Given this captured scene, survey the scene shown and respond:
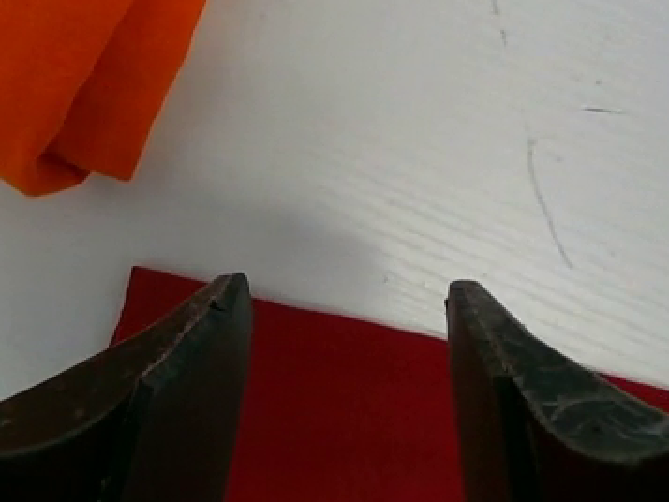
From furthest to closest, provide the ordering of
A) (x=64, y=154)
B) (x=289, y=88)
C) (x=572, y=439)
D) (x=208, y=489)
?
(x=289, y=88)
(x=64, y=154)
(x=208, y=489)
(x=572, y=439)

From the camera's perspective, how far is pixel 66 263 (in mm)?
206

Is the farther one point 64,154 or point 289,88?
point 289,88

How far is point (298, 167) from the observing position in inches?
8.27

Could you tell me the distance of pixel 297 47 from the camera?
0.684 ft

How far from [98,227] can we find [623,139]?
15.6cm

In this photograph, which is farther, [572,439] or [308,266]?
[308,266]

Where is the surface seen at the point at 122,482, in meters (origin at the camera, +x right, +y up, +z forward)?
(-0.023, -0.025, 0.083)

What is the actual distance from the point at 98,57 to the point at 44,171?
0.03 metres

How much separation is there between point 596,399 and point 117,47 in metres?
0.14

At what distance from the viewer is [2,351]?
0.675 ft

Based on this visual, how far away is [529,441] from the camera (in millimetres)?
75

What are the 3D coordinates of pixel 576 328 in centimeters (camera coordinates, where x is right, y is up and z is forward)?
(7.3, -2.3, 21.9)

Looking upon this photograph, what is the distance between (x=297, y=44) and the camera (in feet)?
0.68

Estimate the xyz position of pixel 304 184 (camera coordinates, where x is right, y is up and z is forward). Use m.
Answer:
(-0.008, 0.019, 0.210)

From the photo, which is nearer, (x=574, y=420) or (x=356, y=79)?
(x=574, y=420)

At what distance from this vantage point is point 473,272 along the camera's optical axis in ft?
0.71

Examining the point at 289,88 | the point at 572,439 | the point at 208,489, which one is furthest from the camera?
the point at 289,88

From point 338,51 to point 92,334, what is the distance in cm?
10.5

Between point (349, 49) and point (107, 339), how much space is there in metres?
0.11

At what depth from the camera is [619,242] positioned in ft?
0.72

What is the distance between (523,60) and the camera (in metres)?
0.21

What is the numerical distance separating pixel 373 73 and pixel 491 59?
36 millimetres
